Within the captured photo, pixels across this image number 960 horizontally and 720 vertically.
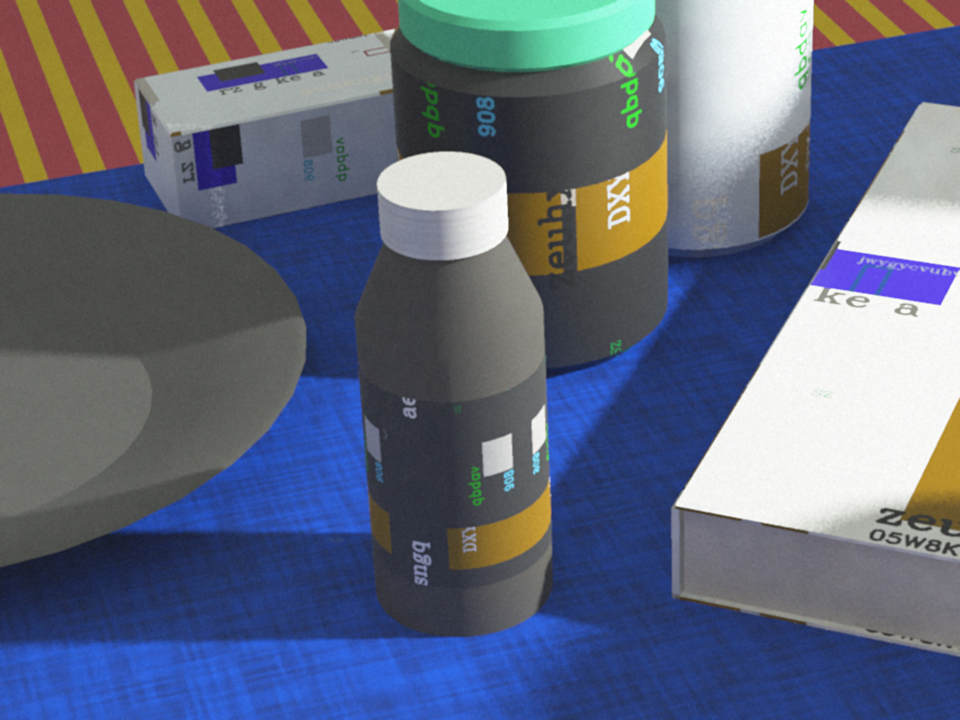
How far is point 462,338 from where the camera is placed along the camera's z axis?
24.22 inches

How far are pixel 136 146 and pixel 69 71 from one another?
20.3cm

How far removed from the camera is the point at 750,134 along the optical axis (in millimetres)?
795

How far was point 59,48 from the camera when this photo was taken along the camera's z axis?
2.767 m

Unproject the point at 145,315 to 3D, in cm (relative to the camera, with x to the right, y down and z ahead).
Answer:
(-10.0, -1.3, 78.7)

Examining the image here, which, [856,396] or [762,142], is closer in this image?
[856,396]

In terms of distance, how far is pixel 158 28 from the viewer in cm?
280.1

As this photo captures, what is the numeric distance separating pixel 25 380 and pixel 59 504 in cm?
7.2

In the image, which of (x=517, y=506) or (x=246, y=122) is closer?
(x=517, y=506)

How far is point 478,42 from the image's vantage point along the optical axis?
70.9cm

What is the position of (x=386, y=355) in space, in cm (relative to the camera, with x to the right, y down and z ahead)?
(-2.2, -0.1, 62.1)

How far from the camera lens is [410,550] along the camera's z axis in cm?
64.7

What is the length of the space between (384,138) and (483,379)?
25.0 centimetres

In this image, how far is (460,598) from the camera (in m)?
0.650

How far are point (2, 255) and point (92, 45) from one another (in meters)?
1.994

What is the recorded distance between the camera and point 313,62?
87.1cm

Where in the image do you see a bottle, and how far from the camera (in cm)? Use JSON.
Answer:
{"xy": [454, 404], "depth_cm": 62.2}

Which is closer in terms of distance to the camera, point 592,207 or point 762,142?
point 592,207
